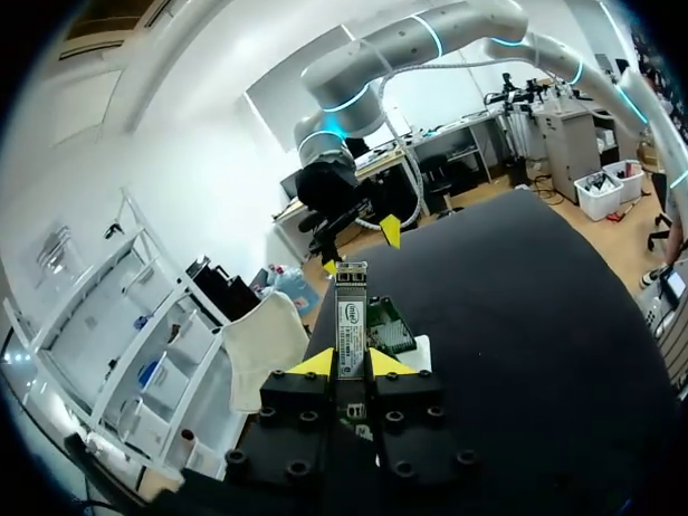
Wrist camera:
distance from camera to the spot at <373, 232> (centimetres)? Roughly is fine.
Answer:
287
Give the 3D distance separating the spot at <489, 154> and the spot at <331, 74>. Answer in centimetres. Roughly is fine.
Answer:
287
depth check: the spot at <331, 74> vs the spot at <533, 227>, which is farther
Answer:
spot at <533, 227>
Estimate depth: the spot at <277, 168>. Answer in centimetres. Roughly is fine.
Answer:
319
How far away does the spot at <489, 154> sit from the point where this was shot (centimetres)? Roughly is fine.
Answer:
229
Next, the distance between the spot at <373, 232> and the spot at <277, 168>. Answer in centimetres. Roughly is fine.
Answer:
171
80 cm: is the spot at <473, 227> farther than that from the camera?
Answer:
no
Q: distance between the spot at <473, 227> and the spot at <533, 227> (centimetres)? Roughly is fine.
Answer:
17
